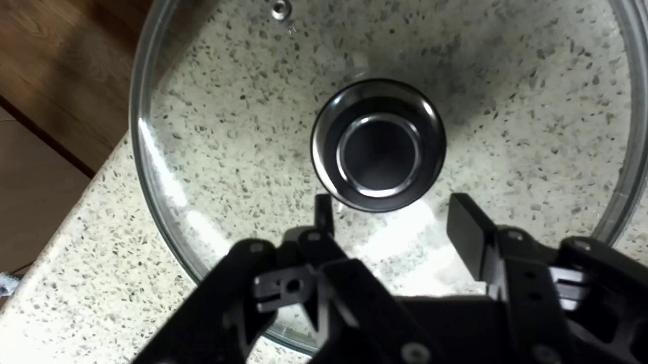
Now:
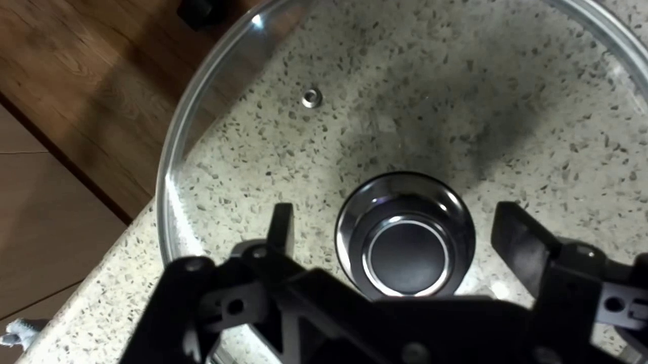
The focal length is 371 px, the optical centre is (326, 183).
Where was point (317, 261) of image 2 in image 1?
[296, 183]
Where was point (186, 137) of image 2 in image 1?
[155, 63]
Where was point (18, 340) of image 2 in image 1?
[5, 292]
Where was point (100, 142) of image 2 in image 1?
[70, 108]
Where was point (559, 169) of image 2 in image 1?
[527, 77]
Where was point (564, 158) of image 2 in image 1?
[532, 66]
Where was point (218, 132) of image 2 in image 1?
[189, 57]
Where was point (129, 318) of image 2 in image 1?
[114, 252]
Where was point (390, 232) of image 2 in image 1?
[361, 129]
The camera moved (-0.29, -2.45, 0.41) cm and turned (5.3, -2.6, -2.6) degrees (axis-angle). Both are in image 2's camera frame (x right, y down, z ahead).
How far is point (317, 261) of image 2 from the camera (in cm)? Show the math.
In image 1: (296, 183)
Lens distortion: small
Without the rotation = (296, 183) rotated by (-5.3, 2.6, 2.6) degrees = (312, 216)
Parallax in y = 216 − 261 = -45 px
Pixels from centre = 216 − 183 = 33 px
Depth = (focal length × move down − pixels from centre × move ahead) ÷ parallax = (371 × (-2.45) − 33 × 0.41) ÷ (-45) = (-908.95 − 13.53) ÷ (-45) = -922.48 ÷ (-45) = 20.5 cm
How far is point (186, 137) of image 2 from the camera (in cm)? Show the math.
In image 1: (155, 63)
Lens distortion: small
Without the rotation = (155, 63) rotated by (-5.3, 2.6, 2.6) degrees = (184, 95)
Parallax in y = 95 − 137 = -42 px
Pixels from centre = 95 − 183 = -88 px
Depth = (focal length × move down − pixels from centre × move ahead) ÷ parallax = (371 × (-2.45) − (-88) × 0.41) ÷ (-42) = (-908.95 − (-36.08)) ÷ (-42) = -872.87 ÷ (-42) = 20.8 cm
